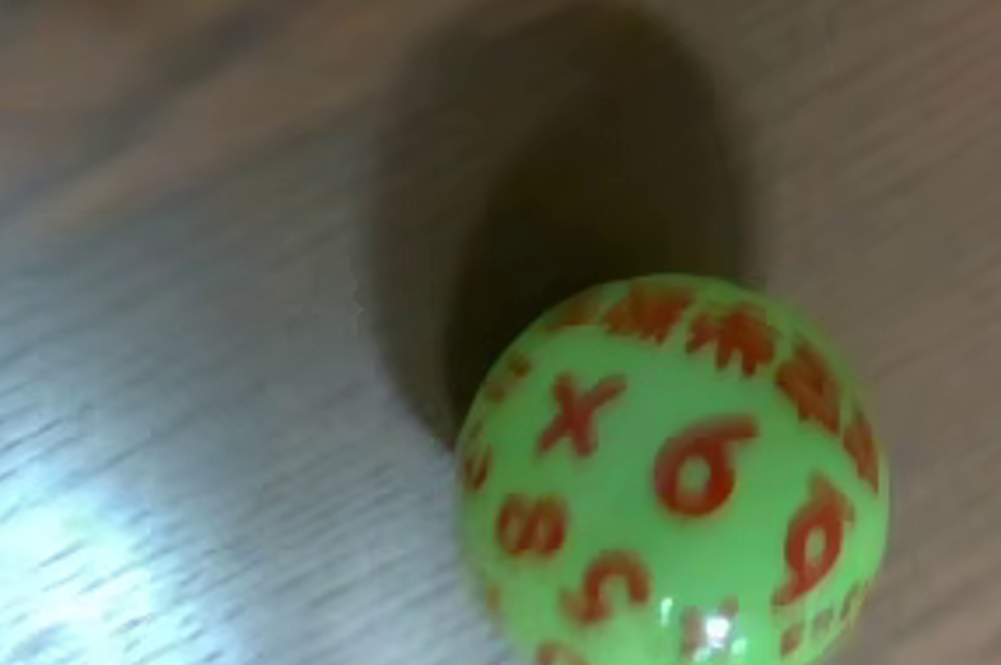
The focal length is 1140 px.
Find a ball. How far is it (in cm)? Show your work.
Pixel: (670, 456)
Opposite edges: (460, 493), (887, 493)
Span in the image = 887 - 460 = 427 px
True span ≈ 5.9 cm
Depth = focal length * true span / span in the image = 1140 * 5.9 / 427 = 15.8 cm
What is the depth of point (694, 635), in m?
0.15
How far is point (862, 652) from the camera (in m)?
0.26
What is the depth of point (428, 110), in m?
0.17
